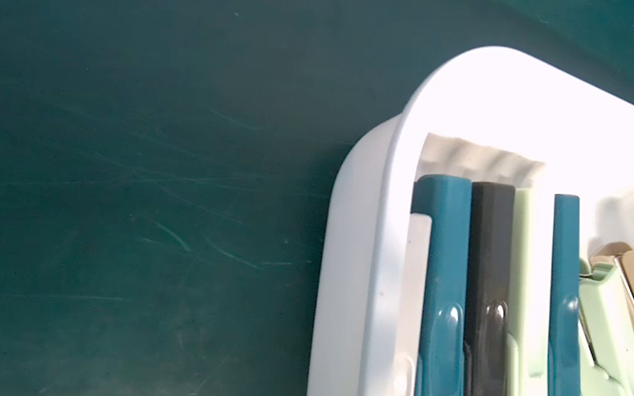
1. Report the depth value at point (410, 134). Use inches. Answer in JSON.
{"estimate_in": 4.1}
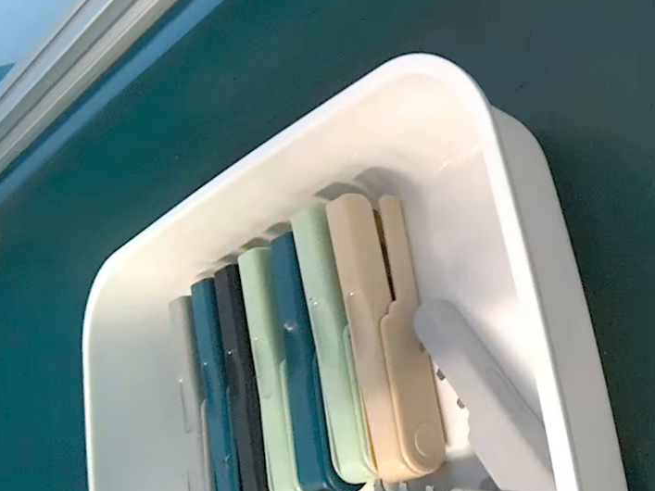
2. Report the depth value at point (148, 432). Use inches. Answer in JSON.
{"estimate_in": 18.5}
